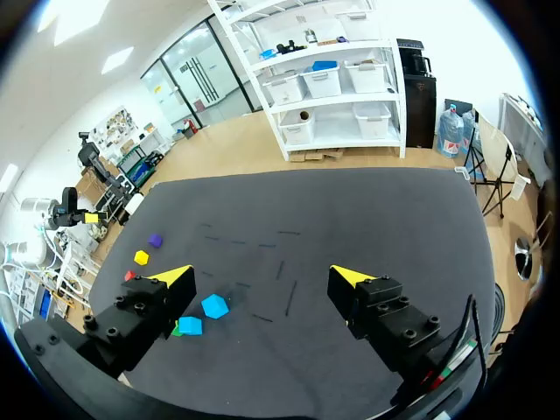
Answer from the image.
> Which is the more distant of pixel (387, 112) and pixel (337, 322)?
pixel (387, 112)
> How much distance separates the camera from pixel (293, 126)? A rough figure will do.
1.5 meters
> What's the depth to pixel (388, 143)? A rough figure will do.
1.2 meters
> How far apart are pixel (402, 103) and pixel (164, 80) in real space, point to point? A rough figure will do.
4.8 meters
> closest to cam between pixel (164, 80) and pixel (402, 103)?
pixel (402, 103)
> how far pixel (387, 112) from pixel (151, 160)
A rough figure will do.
4.5 meters
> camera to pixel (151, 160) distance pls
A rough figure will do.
3.7 meters
